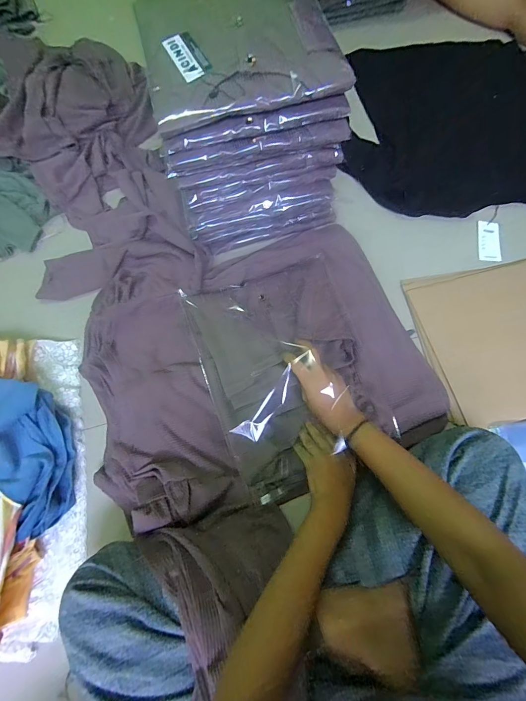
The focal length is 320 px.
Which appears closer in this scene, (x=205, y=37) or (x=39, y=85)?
(x=205, y=37)

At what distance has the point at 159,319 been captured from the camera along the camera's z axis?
0.558 metres

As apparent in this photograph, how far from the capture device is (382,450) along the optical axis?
373 mm

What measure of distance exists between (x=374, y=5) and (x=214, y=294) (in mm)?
931

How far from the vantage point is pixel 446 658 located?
12.83 inches

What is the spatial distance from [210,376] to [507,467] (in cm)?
40.6

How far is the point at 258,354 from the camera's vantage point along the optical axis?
0.502m

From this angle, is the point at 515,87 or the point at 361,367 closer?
the point at 361,367

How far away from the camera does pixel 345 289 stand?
55.0 cm

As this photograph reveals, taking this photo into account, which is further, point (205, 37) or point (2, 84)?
point (2, 84)

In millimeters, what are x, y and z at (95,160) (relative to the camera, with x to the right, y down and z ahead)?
(-349, -396, 667)

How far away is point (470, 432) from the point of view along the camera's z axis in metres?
0.428

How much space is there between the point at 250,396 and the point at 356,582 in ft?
0.879

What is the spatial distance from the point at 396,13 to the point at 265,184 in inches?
30.54

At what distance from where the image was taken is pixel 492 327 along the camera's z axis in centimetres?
56.2

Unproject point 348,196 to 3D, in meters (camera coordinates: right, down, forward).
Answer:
(0.176, -0.318, 0.661)

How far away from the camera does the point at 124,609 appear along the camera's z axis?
342 mm

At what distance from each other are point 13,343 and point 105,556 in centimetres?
38.2

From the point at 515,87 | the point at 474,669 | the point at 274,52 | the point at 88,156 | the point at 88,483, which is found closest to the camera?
the point at 474,669

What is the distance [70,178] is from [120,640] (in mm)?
777

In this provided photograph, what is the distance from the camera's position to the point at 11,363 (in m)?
0.516

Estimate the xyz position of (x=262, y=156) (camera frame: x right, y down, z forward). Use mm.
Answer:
(0, -297, 490)

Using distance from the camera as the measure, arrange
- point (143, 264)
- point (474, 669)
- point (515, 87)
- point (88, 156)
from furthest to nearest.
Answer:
1. point (515, 87)
2. point (88, 156)
3. point (143, 264)
4. point (474, 669)
